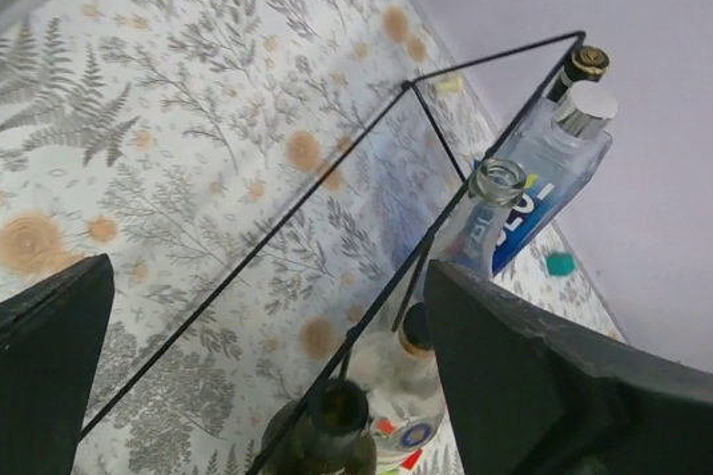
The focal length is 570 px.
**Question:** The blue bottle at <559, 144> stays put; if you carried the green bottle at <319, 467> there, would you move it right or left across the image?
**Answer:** Right

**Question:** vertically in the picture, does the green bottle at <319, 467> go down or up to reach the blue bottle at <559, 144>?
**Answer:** Up

